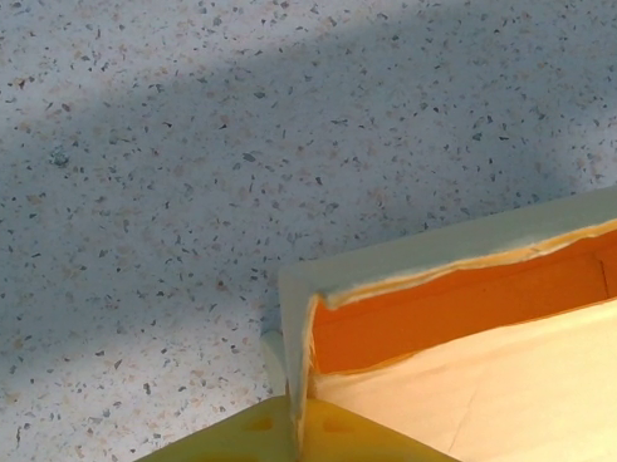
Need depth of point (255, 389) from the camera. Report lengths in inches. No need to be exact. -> 7 in
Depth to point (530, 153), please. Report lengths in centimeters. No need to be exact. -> 21 cm
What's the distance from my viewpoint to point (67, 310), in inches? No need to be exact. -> 7 in
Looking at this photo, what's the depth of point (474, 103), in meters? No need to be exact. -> 0.21 m
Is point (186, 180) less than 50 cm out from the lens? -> yes
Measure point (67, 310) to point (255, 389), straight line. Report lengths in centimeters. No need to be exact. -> 8 cm
